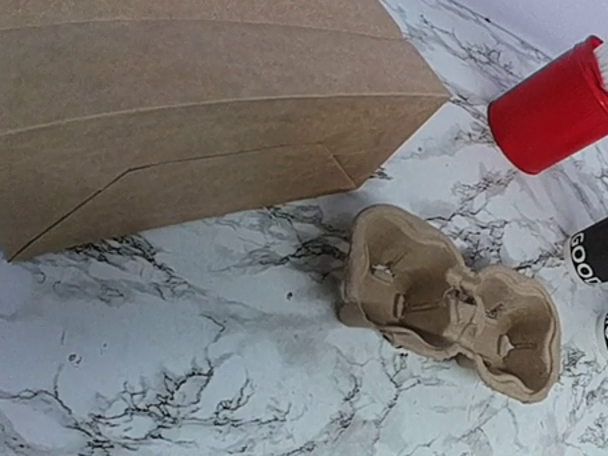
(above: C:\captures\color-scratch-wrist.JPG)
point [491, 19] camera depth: 63 cm
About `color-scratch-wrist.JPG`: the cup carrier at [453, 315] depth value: 30 cm
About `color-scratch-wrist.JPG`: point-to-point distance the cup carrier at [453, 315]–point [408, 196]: 12 cm
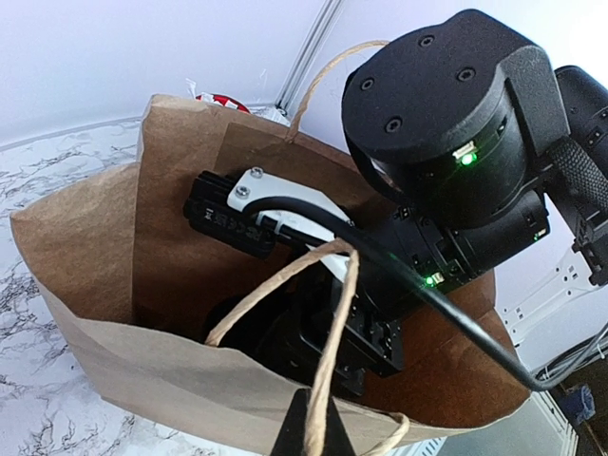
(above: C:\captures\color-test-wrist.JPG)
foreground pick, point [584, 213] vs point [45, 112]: point [584, 213]
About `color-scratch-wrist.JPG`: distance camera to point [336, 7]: 26 cm
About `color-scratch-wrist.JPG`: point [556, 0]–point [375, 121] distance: 56 cm
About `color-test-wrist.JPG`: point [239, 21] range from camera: 59 cm
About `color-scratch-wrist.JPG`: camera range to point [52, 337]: 23 cm
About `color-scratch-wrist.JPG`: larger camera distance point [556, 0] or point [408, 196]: point [556, 0]
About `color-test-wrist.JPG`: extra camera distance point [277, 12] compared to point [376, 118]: 53 cm
